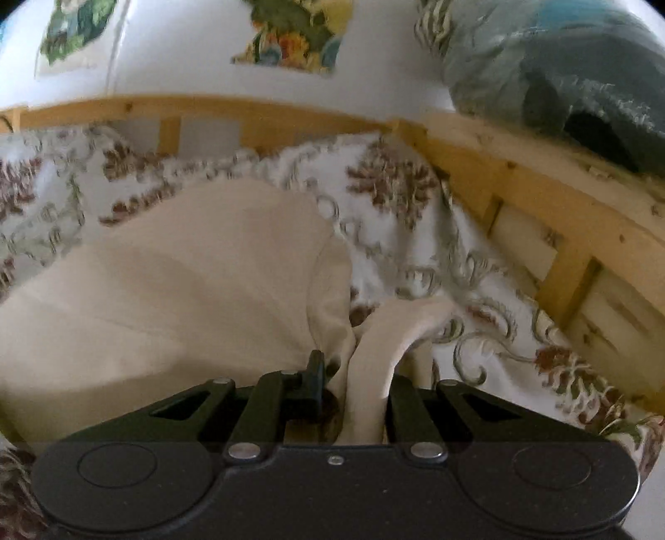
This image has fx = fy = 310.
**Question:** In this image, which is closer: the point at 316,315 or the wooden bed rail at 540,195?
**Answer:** Should be the point at 316,315.

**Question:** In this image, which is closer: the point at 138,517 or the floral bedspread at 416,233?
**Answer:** Should be the point at 138,517.

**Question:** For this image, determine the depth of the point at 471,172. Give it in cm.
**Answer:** About 43.3 cm from the camera.

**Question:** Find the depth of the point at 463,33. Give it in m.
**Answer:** About 0.314 m from the camera.

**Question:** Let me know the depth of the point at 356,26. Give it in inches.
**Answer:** 20.9 in from the camera.

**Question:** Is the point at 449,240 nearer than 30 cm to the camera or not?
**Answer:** no

